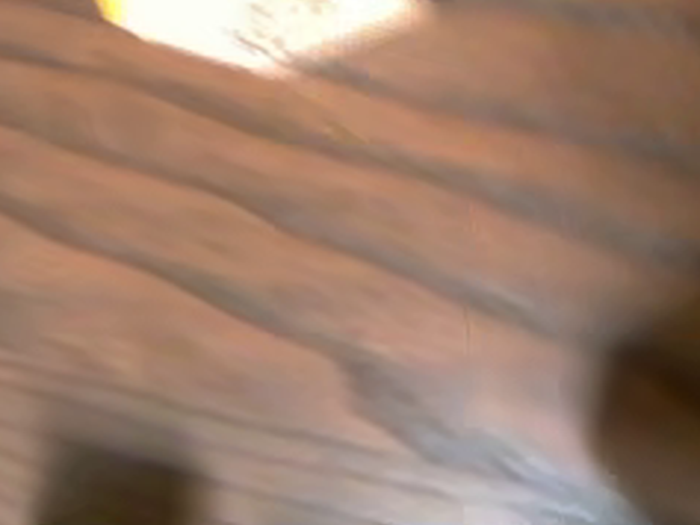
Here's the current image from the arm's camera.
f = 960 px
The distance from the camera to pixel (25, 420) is 16.4 cm.
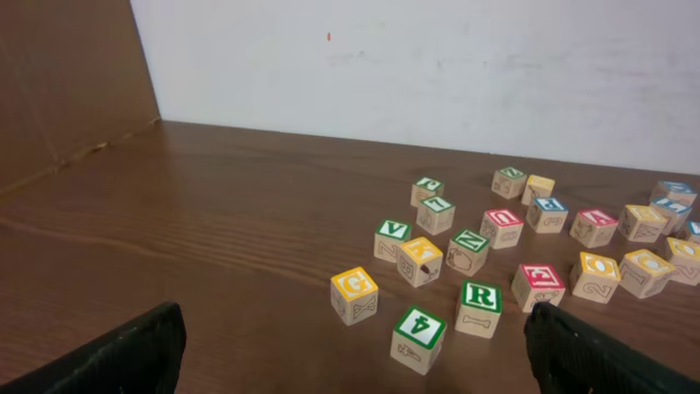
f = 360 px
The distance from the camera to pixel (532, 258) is 36.7 cm.
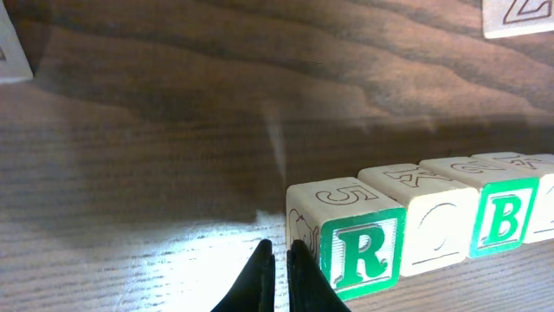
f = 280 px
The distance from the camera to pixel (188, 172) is 9.4 cm.
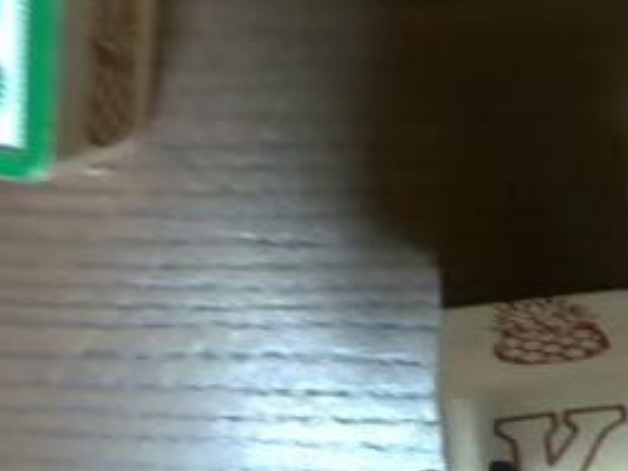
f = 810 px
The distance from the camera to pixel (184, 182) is 12.8 cm.
